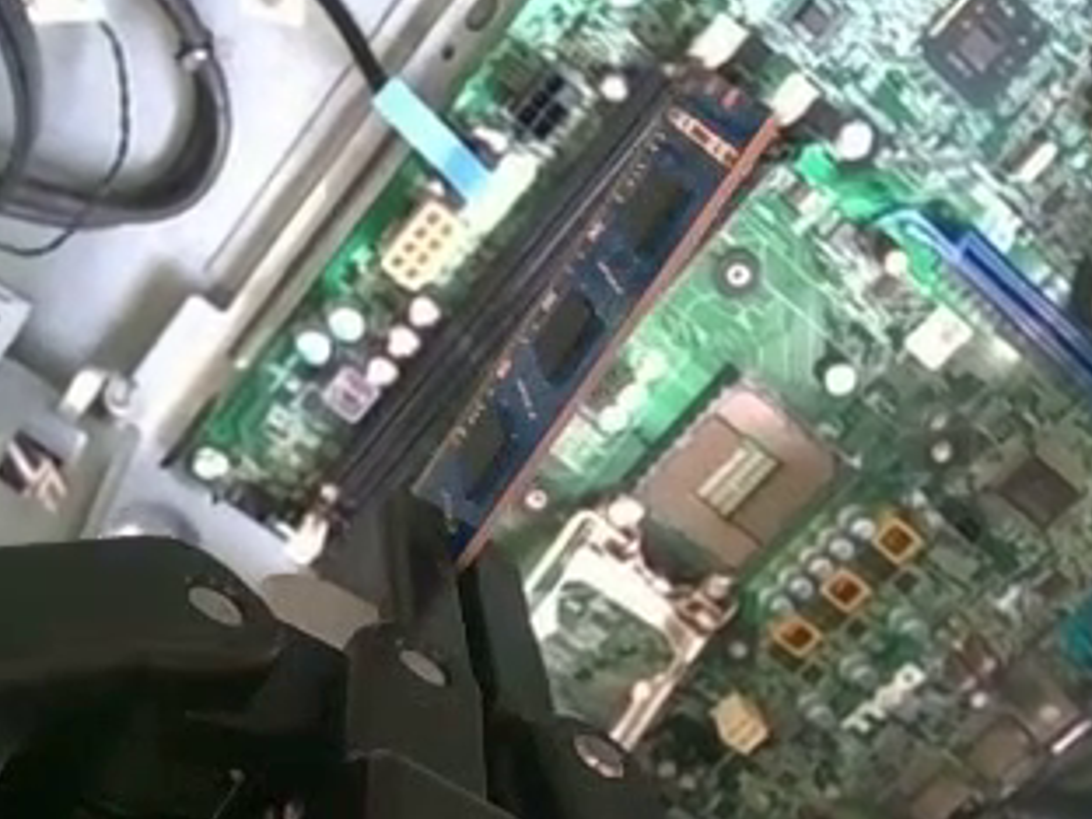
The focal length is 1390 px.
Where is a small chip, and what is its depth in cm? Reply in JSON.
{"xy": [985, 43], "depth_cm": 30.8}
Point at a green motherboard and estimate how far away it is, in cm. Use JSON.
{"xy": [1086, 264], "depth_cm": 33.4}
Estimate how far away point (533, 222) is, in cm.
32.1
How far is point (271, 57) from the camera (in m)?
0.320
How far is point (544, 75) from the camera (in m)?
0.306
